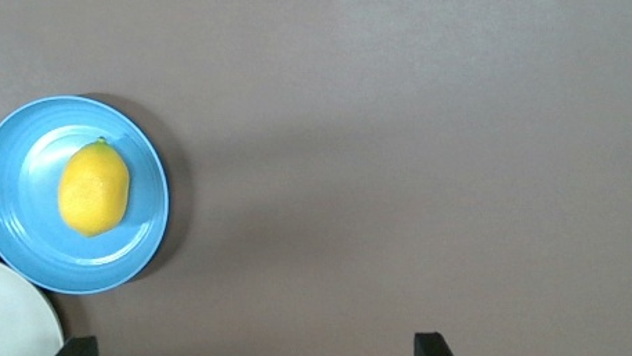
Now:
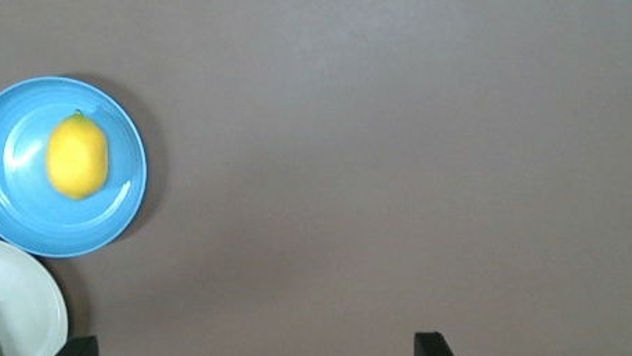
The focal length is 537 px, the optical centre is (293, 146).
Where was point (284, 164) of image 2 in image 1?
[322, 226]
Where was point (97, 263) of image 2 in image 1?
[104, 302]
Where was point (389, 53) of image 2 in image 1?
[462, 116]
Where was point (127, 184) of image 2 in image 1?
[147, 224]
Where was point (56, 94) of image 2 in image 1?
[80, 115]
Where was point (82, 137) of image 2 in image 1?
[100, 172]
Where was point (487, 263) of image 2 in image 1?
out of view
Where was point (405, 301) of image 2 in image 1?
out of view
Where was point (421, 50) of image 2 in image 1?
[501, 118]
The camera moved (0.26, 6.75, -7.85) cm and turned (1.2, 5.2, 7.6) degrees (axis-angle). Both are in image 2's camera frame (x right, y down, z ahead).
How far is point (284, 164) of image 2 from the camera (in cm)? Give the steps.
In image 1: (322, 226)
Lens distortion: small
With the camera's turn undone = (322, 226) rotated by (-1.2, -5.2, -7.6) degrees = (284, 236)
Disparity in y = 236 − 164 = 72 px
Pixels from centre = 236 − 146 = 90 px
Depth = (focal length × move down − pixels from centre × move ahead) ÷ disparity = (537 × 6.75 − 90 × (-7.85)) ÷ 72 = (3624.75 − (-706.5)) ÷ 72 = 4331.25 ÷ 72 = 60.2 cm
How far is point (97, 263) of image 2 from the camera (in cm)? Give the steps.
In image 1: (104, 302)
Lens distortion: small
With the camera's turn undone = (104, 302) rotated by (-1.2, -5.2, -7.6) degrees = (70, 348)
Disparity in y = 348 − 263 = 85 px
Pixels from centre = 348 − 146 = 202 px
Depth = (focal length × move down − pixels from centre × move ahead) ÷ disparity = (537 × 6.75 − 202 × (-7.85)) ÷ 85 = (3624.75 − (-1585.7)) ÷ 85 = 5210.45 ÷ 85 = 61.3 cm
